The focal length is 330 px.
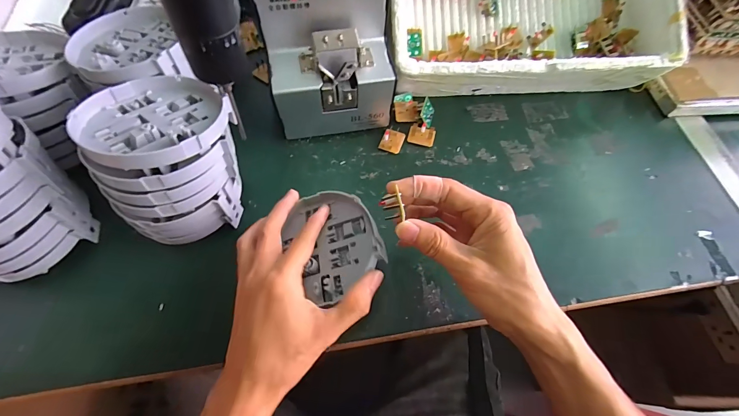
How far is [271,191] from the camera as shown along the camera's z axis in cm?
35.0

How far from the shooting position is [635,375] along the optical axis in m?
0.60

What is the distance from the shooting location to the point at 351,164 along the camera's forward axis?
37.5 cm

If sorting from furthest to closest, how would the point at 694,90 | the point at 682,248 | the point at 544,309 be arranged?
the point at 694,90, the point at 682,248, the point at 544,309

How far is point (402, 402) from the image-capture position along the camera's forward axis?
462 millimetres

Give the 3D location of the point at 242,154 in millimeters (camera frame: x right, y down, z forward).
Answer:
(-137, -57, 353)

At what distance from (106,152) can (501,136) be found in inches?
15.23

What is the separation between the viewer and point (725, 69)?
0.43m

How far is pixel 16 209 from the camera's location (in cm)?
25.2

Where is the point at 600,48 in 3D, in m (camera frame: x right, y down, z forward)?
(0.288, -0.199, 0.410)

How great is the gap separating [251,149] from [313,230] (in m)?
0.14

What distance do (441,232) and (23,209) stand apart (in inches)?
12.73

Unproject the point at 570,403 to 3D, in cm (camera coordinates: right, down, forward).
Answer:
(14.9, 14.5, 24.4)

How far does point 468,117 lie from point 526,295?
25.9 centimetres

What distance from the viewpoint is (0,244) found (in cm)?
25.7

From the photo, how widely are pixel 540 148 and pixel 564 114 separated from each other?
0.07 m

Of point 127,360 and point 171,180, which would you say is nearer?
point 171,180

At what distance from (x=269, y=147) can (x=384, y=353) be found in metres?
0.38

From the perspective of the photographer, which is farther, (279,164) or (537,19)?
(537,19)

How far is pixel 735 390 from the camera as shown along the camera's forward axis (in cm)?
58.1

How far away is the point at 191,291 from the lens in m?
0.38

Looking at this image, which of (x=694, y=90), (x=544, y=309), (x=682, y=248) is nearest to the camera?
(x=544, y=309)

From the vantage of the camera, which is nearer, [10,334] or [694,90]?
[10,334]
